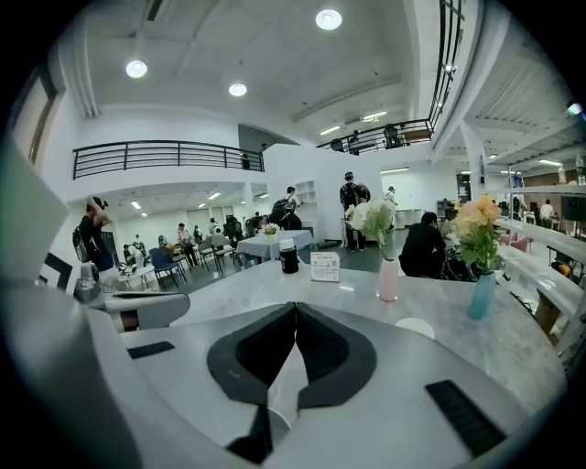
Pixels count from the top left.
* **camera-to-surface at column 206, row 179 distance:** 11.3 ft
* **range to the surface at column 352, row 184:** 9.0 ft
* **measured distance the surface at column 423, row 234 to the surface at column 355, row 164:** 8.7 ft
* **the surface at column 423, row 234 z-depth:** 4.2 ft
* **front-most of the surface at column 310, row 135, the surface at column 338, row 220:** the surface at column 338, row 220
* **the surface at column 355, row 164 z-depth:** 10.4 ft
